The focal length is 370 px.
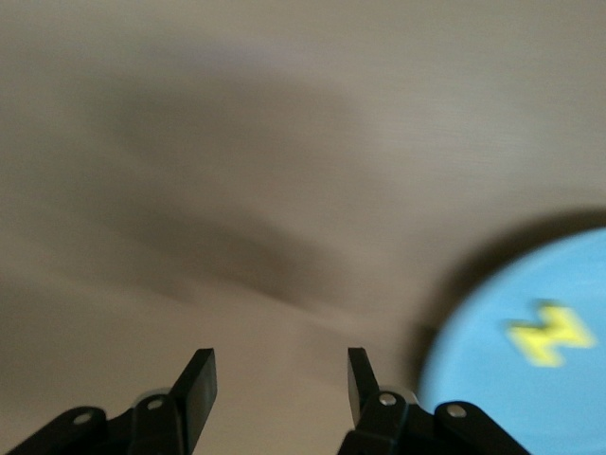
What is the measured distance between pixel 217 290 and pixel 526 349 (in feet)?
0.61

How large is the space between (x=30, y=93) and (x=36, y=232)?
3.02 inches

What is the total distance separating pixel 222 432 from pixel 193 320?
0.287ft

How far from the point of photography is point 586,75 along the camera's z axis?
174mm

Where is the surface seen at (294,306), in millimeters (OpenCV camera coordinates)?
(-6, 46, 217)

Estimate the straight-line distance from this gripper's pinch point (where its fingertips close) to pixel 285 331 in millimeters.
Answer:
58

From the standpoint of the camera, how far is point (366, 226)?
20.1 centimetres

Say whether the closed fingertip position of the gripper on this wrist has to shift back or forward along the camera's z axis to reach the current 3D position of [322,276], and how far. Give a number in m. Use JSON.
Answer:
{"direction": "forward", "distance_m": 0.047}

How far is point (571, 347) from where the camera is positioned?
0.21m

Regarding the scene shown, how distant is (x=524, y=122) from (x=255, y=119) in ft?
0.44

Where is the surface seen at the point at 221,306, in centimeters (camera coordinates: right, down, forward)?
(-5.0, 4.6, 21.9)

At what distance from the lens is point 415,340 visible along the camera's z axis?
220mm

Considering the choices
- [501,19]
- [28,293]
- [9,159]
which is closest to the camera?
[501,19]

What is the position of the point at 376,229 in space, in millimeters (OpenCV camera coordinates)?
(39, 0, 201)

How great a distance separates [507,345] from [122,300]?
0.23m

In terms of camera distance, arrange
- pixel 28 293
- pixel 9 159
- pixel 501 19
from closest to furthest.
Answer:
pixel 501 19 < pixel 9 159 < pixel 28 293

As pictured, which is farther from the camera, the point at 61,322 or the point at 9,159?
the point at 61,322

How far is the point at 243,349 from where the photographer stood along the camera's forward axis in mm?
227

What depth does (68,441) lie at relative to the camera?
95 millimetres

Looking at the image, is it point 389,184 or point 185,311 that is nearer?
point 389,184

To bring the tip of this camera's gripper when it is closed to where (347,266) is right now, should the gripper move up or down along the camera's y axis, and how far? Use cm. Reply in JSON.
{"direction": "up", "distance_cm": 3.8}

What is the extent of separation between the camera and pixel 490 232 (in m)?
0.20

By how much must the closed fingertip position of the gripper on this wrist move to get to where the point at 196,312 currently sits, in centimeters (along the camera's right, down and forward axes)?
(-5.5, -0.9, 5.7)

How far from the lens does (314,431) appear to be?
0.802 feet

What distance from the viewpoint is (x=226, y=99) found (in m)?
0.18

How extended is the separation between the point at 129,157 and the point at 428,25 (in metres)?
0.16
